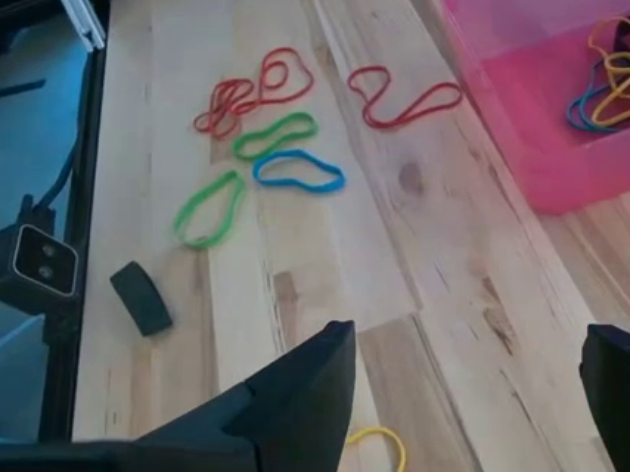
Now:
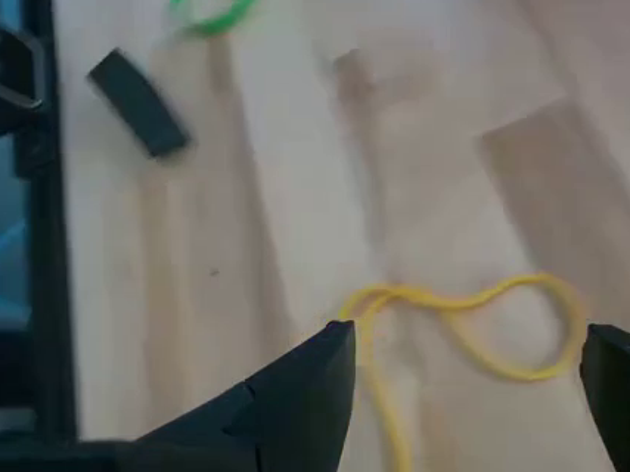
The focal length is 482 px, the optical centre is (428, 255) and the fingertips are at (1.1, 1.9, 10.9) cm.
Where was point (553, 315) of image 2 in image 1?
[389, 455]
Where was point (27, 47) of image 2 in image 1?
[70, 256]
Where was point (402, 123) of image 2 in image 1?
[314, 320]
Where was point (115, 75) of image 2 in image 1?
[128, 278]
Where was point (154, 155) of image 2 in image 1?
[146, 334]
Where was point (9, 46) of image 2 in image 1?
[60, 256]
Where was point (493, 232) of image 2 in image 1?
[361, 397]
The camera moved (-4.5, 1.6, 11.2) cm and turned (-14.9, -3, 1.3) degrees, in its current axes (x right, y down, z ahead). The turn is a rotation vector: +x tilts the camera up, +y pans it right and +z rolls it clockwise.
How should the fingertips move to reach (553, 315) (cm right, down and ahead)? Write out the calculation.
In image 1: (389, 455)
Lens distortion: small
Corrected for the turn = (389, 455) rotated by (14.9, 3, -1.3) degrees = (419, 320)
Parallax in x = 419 − 553 = -134 px
Pixels from centre = 419 − 428 = -9 px
Depth = (focal length × move right − pixels from centre × move ahead) ÷ parallax = (482 × (-4.5) − (-9) × 11.2) ÷ (-134) = (-2169 − (-100.8)) ÷ (-134) = -2068.2 ÷ (-134) = 15.4 cm
Right of the camera = (x − centre x) × depth ÷ focal length = (553 − 428) × 15.4 ÷ 482 = 4.0 cm
Down from the camera = (y − centre y) × depth ÷ focal length = (315 − 255) × 15.4 ÷ 482 = 1.9 cm
Offset = (right, down, depth) − fingertips = (4.0, 1.9, 15.4) − (1.1, 1.9, 10.9) = (2.9, 0.0, 4.5) cm
Between the fingers? no
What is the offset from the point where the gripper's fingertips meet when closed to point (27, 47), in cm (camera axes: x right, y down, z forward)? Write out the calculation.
In image 1: (70, 256)
Lens distortion: small
Corrected for the turn = (70, 256) rotated by (14.9, 3, -1.3) degrees = (96, 138)
Parallax in y = 138 − 47 = 91 px
Pixels from centre = 138 − 255 = -117 px
Depth = (focal length × move down − pixels from centre × move ahead) ÷ parallax = (482 × 1.6 − (-117) × 11.2) ÷ 91 = (771.2 − (-1310.4)) ÷ 91 = 2081.6 ÷ 91 = 22.9 cm
Right of the camera ≈ -19.3 cm
Down from the camera ≈ -10.0 cm
Offset = (right, down, depth) − fingertips = (-19.3, -10.0, 22.9) − (1.1, 1.9, 10.9) = (-20.4, -11.9, 12.0) cm
Between the fingers? no
